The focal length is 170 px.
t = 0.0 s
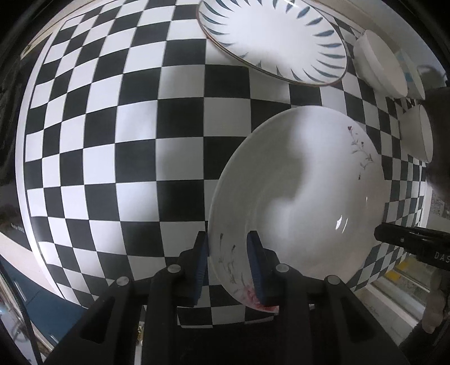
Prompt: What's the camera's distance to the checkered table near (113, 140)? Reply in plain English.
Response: In this image, the depth of the checkered table near (113, 140) is roughly 5.4 inches.

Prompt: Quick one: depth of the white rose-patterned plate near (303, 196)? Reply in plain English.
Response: The distance from the camera to the white rose-patterned plate near (303, 196) is 6.3 inches.

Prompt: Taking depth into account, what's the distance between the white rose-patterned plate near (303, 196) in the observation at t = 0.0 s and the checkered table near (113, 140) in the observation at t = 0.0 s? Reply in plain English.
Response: The straight-line distance between the white rose-patterned plate near (303, 196) in the observation at t = 0.0 s and the checkered table near (113, 140) in the observation at t = 0.0 s is 7.9 inches.

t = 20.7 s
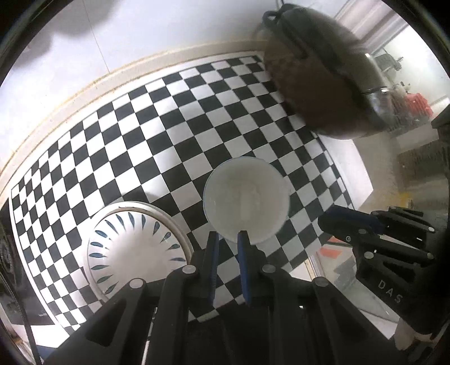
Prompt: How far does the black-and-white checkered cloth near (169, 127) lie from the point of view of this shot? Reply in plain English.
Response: The range from the camera to the black-and-white checkered cloth near (169, 127) is 11.6 inches.

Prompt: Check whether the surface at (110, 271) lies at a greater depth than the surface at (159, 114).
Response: No

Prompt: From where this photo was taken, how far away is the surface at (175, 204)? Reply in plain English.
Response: The image puts the surface at (175, 204) at a depth of 10.9 inches.

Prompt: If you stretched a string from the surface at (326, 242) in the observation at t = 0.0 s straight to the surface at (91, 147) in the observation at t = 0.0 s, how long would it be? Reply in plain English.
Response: The actual distance between the surface at (326, 242) in the observation at t = 0.0 s and the surface at (91, 147) in the observation at t = 0.0 s is close to 10.9 inches.

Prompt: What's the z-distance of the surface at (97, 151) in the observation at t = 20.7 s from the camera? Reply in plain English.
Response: The depth at the surface at (97, 151) in the observation at t = 20.7 s is 10.1 inches.

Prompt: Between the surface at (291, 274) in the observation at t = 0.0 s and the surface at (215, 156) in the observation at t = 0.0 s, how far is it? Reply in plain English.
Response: The distance of the surface at (215, 156) in the observation at t = 0.0 s from the surface at (291, 274) in the observation at t = 0.0 s is about 4.7 inches.

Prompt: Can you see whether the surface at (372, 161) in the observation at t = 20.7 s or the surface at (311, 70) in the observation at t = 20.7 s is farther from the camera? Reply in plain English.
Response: Seen from the camera, of the surface at (372, 161) in the observation at t = 20.7 s and the surface at (311, 70) in the observation at t = 20.7 s the further one is the surface at (372, 161) in the observation at t = 20.7 s.

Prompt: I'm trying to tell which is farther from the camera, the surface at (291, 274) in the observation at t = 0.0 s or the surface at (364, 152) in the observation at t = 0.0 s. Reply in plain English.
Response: Comparing the surface at (364, 152) in the observation at t = 0.0 s and the surface at (291, 274) in the observation at t = 0.0 s, the more distant object is the surface at (364, 152) in the observation at t = 0.0 s.

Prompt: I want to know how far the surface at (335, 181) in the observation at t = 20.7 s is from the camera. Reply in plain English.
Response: The surface at (335, 181) in the observation at t = 20.7 s has a depth from the camera of 14.2 inches.

